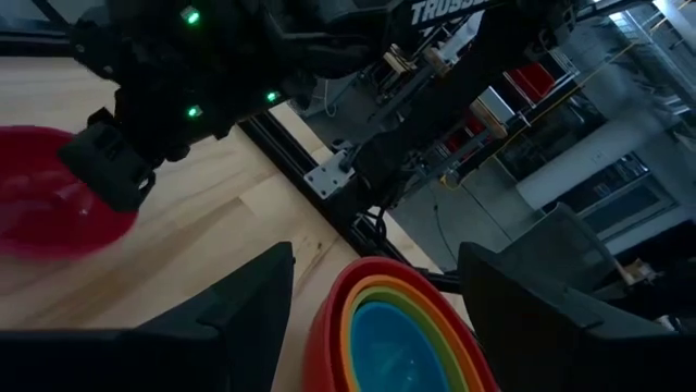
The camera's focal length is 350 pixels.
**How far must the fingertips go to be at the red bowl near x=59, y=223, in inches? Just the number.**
12.1

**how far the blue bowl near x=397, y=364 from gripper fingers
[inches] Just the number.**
13.8

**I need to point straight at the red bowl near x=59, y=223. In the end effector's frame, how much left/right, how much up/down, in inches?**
left: 9.9; down: 2.4

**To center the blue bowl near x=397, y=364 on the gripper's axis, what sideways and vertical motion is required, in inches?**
right: 1.7; down: 10.5

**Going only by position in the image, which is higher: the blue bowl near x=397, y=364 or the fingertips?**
the fingertips

